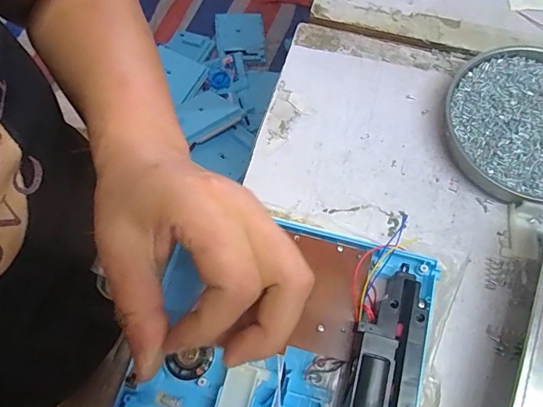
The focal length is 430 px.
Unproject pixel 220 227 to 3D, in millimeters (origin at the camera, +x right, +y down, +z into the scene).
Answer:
(-21, 10, 177)

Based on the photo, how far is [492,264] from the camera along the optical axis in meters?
0.301

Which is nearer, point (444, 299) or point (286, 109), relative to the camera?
point (444, 299)

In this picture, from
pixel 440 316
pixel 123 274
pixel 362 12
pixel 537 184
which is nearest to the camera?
pixel 123 274

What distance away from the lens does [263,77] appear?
108.1cm

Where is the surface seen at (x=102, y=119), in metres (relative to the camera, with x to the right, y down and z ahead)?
(-0.093, -0.046, 0.244)

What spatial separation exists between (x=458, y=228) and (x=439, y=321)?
0.290ft

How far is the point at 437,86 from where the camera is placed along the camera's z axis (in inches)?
14.10

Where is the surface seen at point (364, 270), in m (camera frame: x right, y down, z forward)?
(0.060, 0.043, 0.269)

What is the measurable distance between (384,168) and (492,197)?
0.085m

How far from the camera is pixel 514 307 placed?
0.288 m

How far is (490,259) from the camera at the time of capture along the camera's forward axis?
302 mm

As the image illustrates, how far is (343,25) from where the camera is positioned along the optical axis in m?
0.383

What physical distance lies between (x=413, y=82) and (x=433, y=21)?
0.212ft

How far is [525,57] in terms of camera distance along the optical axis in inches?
13.59

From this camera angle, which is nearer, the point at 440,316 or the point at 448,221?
the point at 440,316

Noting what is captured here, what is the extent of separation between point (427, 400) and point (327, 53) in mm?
287

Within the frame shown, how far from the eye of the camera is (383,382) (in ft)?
0.703

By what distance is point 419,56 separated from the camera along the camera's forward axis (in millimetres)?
374

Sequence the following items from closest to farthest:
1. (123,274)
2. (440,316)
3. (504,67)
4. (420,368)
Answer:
(123,274)
(420,368)
(440,316)
(504,67)

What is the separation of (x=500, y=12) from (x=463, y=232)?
0.214 m

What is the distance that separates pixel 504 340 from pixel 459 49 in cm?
24.3
